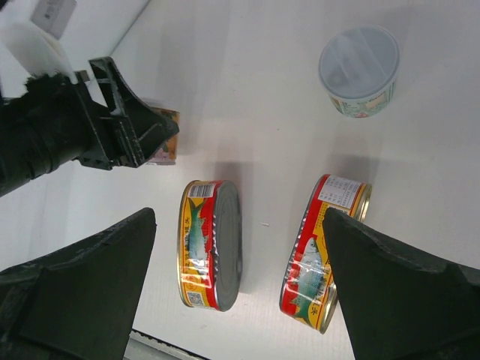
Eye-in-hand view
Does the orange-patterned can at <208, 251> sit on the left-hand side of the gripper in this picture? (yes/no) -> Yes
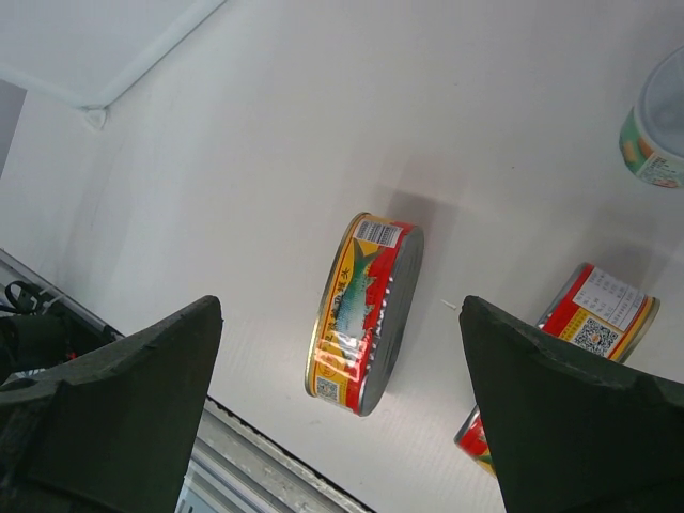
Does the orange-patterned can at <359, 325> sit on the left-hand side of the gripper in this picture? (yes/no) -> No
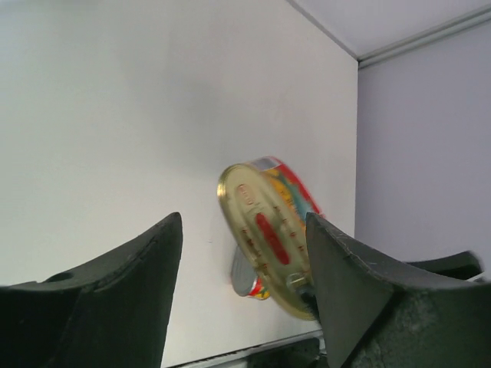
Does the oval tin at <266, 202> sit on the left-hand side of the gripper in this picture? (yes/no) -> No
